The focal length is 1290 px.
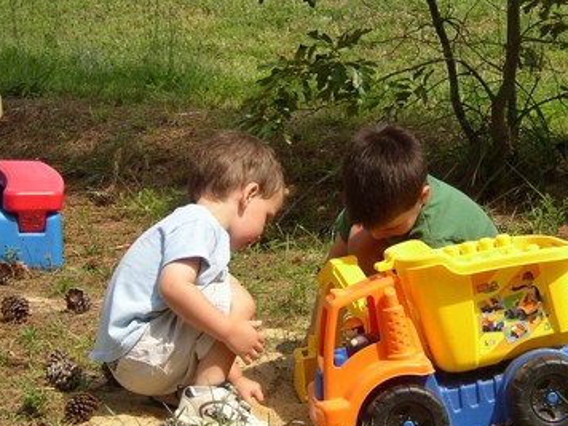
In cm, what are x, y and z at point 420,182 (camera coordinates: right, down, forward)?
(40, -9, 382)

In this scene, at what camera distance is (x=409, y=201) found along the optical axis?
384 cm

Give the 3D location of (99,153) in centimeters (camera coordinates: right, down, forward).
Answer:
(-101, -32, 714)

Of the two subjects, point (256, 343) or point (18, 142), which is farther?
point (18, 142)

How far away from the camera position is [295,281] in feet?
16.8

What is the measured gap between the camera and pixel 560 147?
6.25 meters

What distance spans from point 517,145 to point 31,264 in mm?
2357

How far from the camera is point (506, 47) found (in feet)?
19.4

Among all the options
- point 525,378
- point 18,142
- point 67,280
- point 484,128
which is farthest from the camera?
point 18,142

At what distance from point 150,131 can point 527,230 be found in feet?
8.79

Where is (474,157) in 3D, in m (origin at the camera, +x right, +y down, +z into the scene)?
(0.90, -0.26, 6.12)

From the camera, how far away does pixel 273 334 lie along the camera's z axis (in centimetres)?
466

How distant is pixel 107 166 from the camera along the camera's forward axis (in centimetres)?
695

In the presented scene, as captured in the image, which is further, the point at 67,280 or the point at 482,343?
the point at 67,280

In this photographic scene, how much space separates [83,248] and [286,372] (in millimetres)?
1738

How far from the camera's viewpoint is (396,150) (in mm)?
3799

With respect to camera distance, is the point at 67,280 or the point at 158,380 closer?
the point at 158,380

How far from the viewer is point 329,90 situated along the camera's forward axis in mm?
5727

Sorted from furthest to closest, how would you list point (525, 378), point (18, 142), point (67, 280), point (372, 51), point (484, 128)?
point (372, 51)
point (18, 142)
point (484, 128)
point (67, 280)
point (525, 378)

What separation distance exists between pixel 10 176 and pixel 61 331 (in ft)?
4.02

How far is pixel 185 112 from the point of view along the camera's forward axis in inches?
309

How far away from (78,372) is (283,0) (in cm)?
835

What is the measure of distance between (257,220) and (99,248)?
193 centimetres
